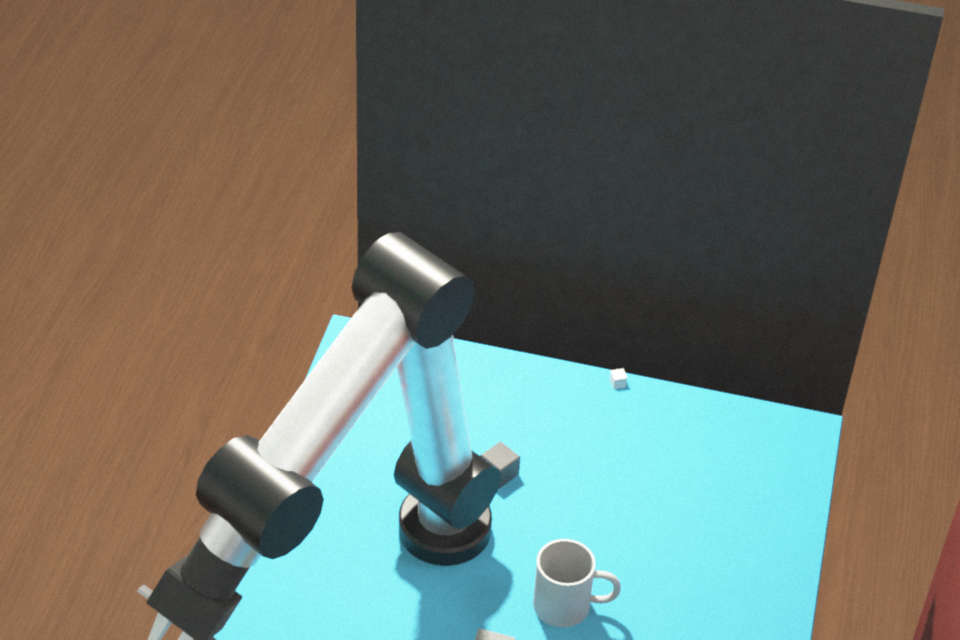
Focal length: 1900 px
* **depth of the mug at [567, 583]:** 238 cm
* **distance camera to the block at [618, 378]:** 274 cm
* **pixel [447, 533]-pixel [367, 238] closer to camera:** pixel [447, 533]
